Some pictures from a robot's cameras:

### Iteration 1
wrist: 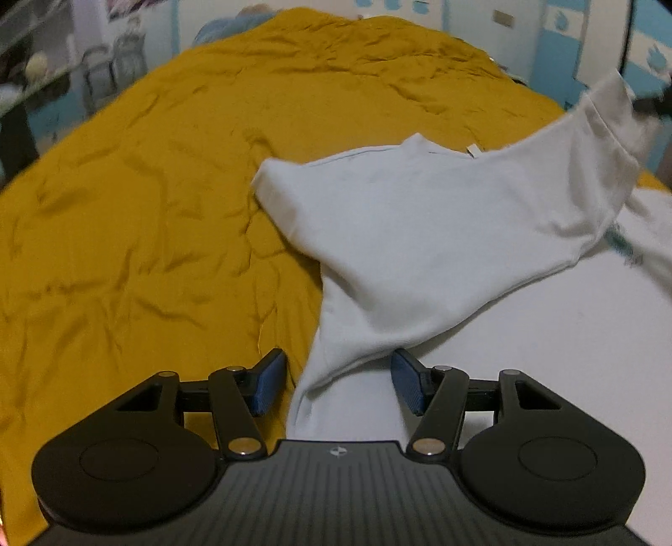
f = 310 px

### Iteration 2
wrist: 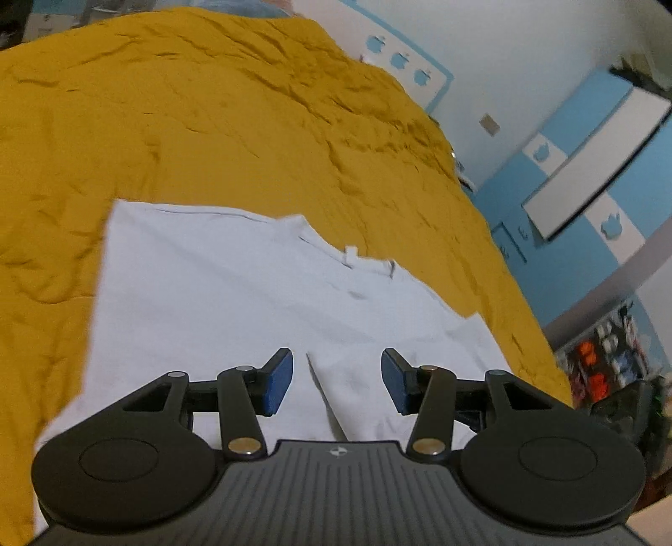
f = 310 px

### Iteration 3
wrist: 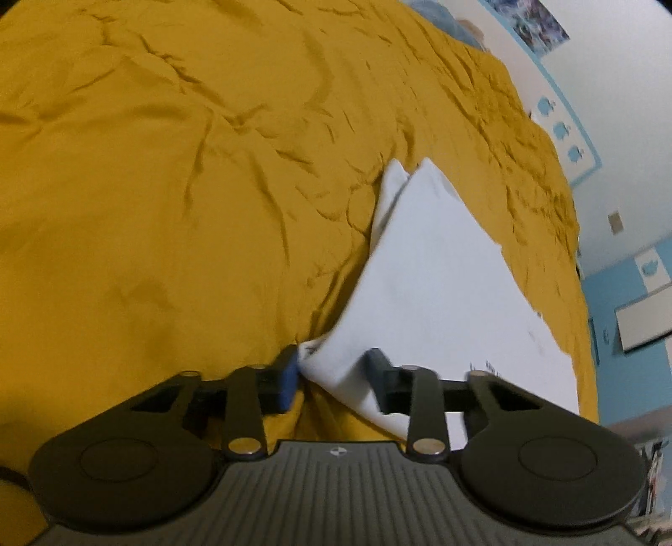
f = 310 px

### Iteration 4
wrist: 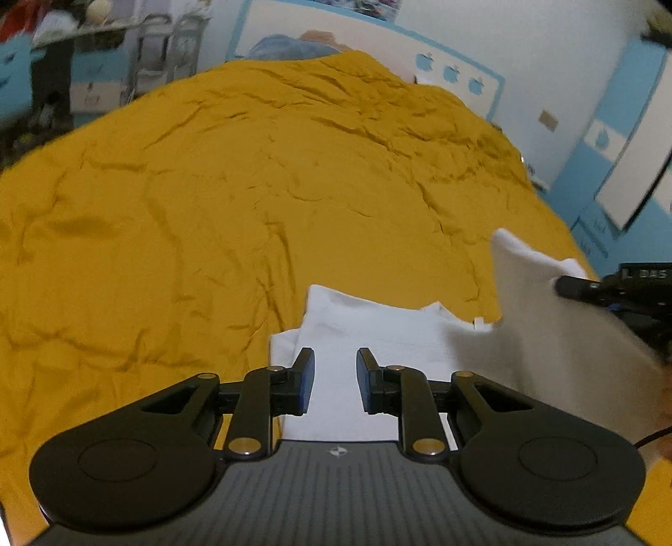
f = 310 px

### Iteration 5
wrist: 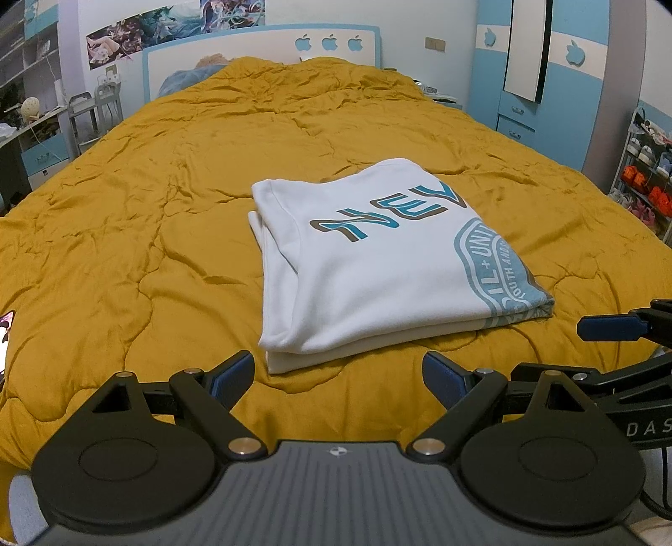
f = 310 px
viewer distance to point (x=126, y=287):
25 centimeters
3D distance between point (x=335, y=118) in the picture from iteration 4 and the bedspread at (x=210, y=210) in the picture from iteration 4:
63 centimeters
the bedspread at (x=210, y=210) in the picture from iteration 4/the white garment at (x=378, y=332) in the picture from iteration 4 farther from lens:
the bedspread
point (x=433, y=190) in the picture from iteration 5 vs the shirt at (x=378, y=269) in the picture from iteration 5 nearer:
the shirt at (x=378, y=269) in the picture from iteration 5
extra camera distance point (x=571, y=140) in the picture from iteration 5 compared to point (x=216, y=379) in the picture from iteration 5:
105 centimeters
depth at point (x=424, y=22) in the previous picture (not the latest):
117 centimeters
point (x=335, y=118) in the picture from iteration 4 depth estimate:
83 centimeters
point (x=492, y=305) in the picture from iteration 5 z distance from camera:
22 centimeters
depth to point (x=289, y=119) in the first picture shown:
40 centimeters
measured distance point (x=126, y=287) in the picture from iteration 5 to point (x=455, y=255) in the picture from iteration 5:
30 centimeters
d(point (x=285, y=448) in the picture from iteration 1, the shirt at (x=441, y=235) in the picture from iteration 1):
18 centimeters
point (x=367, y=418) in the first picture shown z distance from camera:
12 centimeters
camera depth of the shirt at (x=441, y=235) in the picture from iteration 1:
21 centimeters
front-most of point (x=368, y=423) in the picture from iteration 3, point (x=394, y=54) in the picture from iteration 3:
point (x=368, y=423) in the picture from iteration 3
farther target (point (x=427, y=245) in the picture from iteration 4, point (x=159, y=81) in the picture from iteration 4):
point (x=159, y=81) in the picture from iteration 4
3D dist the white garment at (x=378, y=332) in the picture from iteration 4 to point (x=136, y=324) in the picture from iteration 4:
23 centimeters
